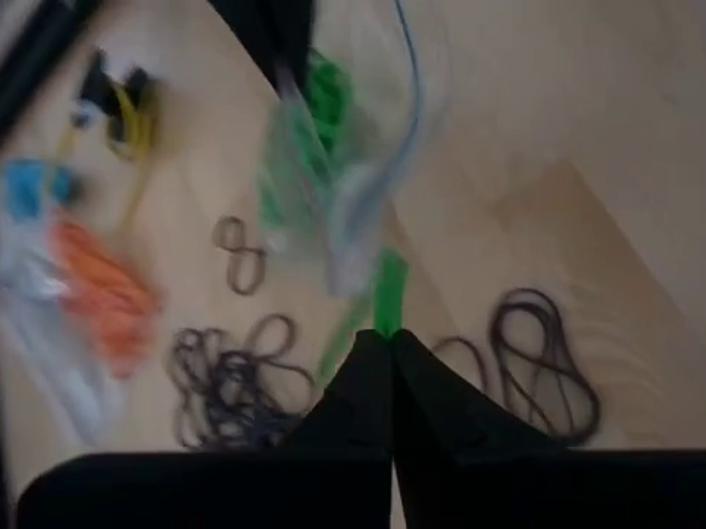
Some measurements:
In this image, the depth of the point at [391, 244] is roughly 0.262m.
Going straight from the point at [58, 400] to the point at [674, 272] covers 0.462m.
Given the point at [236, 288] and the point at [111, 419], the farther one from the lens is the point at [111, 419].
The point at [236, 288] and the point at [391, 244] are 0.119m apart.
